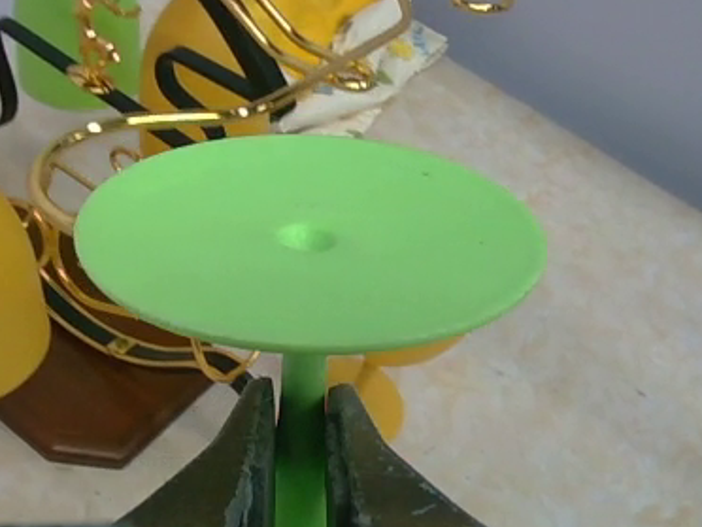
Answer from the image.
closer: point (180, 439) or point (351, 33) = point (180, 439)
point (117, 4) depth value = 313 millimetres
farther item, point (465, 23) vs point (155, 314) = point (465, 23)
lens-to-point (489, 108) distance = 810 millimetres
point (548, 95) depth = 880 millimetres
